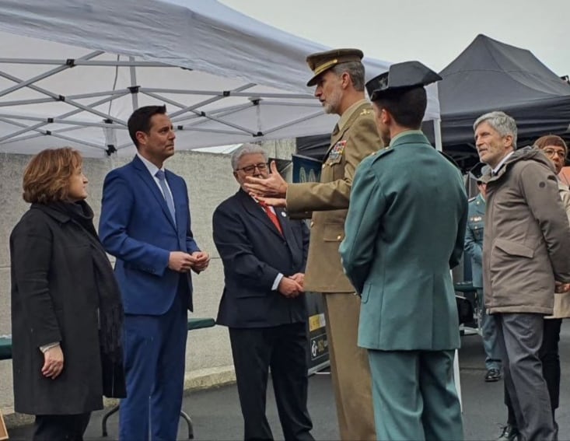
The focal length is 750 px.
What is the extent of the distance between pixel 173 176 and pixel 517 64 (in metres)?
7.62

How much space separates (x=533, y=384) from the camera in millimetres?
3986

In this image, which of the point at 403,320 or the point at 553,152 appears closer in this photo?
the point at 403,320

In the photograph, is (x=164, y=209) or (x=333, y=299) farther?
(x=164, y=209)

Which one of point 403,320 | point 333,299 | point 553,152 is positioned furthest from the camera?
point 553,152

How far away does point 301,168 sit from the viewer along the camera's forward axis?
486 cm

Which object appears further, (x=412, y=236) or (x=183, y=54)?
(x=183, y=54)

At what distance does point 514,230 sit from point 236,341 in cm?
174

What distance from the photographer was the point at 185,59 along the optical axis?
3.62 metres

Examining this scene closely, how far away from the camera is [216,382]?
7.46 meters

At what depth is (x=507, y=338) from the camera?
13.4 ft

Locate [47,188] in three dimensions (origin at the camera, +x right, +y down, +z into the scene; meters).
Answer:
(-1.06, -0.14, 3.33)

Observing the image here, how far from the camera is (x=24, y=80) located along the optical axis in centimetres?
511

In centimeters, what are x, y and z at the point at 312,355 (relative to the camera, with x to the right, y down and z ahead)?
(21, 100, 557)

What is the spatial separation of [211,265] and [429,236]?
5.06m

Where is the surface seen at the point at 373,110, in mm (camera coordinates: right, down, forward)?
(391, -484, 3311)

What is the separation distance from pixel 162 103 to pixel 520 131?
176 inches

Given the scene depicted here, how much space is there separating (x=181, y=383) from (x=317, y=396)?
8.96 feet

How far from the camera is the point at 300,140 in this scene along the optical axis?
870 centimetres

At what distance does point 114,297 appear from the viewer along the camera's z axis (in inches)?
134

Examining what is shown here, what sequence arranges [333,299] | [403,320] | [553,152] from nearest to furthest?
[403,320] < [333,299] < [553,152]

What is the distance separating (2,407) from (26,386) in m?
3.20

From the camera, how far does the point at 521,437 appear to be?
4.36 metres
